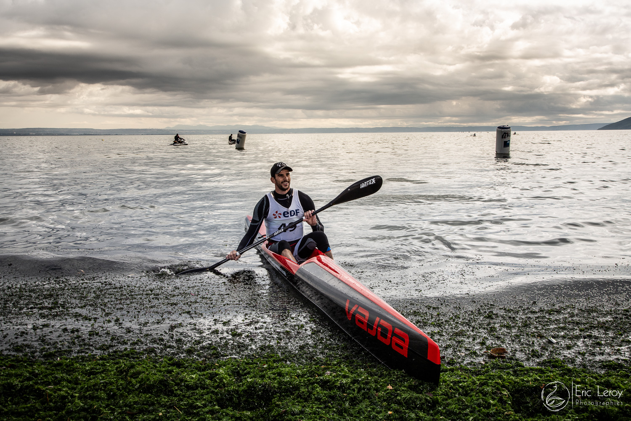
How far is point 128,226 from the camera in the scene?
987cm

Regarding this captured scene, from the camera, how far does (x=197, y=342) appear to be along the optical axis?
3.86m

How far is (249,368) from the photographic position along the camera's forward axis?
326 centimetres

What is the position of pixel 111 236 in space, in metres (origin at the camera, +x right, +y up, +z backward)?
(-4.59, -0.59, -8.84)

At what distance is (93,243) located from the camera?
8273 mm

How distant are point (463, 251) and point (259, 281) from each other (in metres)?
3.85

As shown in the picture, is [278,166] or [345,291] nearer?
[345,291]

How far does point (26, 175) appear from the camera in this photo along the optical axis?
21188mm

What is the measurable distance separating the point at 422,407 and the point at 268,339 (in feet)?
5.61

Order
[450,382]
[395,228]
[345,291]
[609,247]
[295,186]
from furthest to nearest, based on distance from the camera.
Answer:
1. [295,186]
2. [395,228]
3. [609,247]
4. [345,291]
5. [450,382]

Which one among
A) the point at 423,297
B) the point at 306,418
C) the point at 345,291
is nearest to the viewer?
the point at 306,418

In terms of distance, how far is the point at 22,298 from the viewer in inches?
196

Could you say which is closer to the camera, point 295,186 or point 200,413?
point 200,413

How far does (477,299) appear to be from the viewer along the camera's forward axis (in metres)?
4.96

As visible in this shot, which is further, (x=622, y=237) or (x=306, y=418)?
(x=622, y=237)

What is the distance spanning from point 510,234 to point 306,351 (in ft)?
20.8

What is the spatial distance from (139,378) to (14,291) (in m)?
3.59

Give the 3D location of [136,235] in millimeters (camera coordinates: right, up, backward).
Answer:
(-4134, -567, -9039)

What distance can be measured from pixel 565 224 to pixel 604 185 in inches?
309

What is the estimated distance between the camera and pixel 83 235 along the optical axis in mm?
8867

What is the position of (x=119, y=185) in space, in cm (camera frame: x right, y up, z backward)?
(-859, 110, -1722)

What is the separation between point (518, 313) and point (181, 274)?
15.8 ft

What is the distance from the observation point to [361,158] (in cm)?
3322
